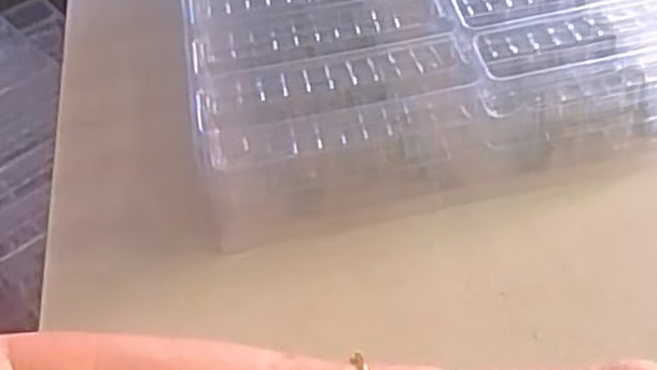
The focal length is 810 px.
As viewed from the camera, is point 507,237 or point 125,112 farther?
point 125,112

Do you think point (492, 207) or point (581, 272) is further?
point (492, 207)

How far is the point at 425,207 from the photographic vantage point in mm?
517

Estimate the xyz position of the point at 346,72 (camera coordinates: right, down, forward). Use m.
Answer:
(0.013, -0.072, 0.526)

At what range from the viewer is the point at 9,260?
0.720 metres

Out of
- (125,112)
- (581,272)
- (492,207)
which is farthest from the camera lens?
(125,112)

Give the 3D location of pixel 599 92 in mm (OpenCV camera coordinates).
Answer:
(169, -58, 489)

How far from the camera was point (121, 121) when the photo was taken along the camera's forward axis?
619mm

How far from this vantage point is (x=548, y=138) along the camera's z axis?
507 millimetres

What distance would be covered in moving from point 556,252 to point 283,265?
16.5 centimetres

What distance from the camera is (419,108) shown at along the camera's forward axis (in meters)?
0.475

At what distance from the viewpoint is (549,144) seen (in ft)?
1.701

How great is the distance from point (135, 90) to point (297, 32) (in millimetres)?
142

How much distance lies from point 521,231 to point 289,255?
0.144m

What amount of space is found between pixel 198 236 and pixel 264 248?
0.139 feet

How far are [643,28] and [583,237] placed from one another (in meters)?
0.153

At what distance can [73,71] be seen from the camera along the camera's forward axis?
0.667 meters

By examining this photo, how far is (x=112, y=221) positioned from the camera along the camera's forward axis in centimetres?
53.7

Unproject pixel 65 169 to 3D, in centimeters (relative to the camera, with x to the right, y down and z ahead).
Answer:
(-18.2, -1.1, 59.6)

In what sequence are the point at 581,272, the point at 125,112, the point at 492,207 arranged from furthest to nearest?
the point at 125,112 > the point at 492,207 > the point at 581,272

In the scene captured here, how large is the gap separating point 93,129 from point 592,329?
0.385m

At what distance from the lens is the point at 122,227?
53.2 cm

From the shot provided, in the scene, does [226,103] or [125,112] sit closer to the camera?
[226,103]
